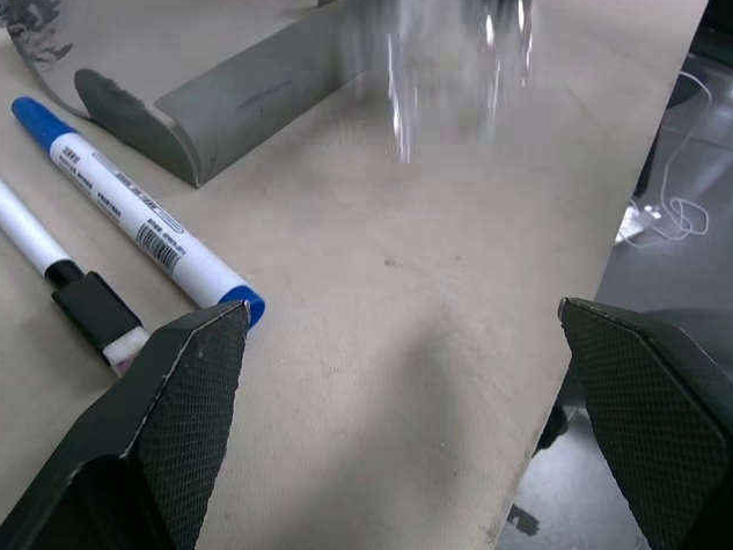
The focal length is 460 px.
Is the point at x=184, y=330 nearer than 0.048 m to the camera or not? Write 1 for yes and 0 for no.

0

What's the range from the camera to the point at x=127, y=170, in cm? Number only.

14.6

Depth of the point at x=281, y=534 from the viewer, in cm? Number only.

8.9

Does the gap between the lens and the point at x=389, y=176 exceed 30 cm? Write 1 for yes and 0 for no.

0

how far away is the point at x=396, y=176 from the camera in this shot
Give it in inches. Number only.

6.4

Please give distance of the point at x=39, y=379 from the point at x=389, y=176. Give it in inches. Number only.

4.6

